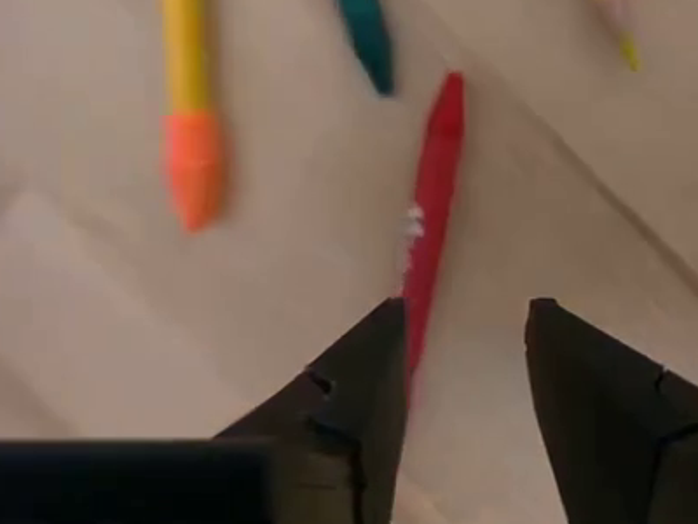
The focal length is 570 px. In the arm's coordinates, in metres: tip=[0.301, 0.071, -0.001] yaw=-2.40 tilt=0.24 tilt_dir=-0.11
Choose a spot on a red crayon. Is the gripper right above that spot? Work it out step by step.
Red crayon: at (437, 168)
Going straight down, the gripper lands at: (478, 303)
Gap right in the picture ≈ -0.008 m
Gap up in the picture ≈ 0.028 m
Picture right, in the arm's axes = (cos(yaw), sin(yaw)) = (cos(-2.40), sin(-2.40)) = (-0.737, -0.675)
Picture up, in the arm's axes = (-sin(yaw), cos(yaw)) = (0.675, -0.737)
Move = gap right × picture right + gap up × picture up = -0.008 × (-0.737, -0.675) + 0.028 × (0.675, -0.737) = (0.025, -0.015) m
Goal = tip + move = (0.301, 0.071) + (0.025, -0.015) = (0.326, 0.056) m
Length of the move = √(0.025² + (-0.015)²) = 0.029 m
Lined up (within 0.02 m)? 0.029 ≥ 0.02, so no
